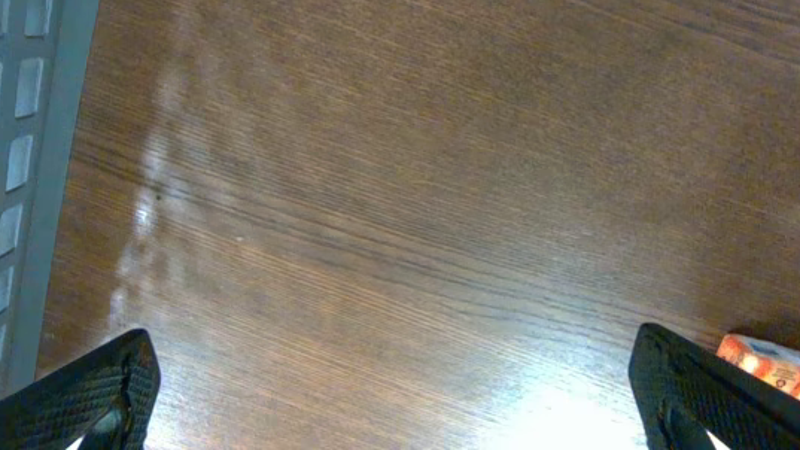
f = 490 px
1. what move, relative to the hand itself, reaches the small orange carton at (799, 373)
Go 0.194 m right, 0.112 m down and 0.097 m forward.
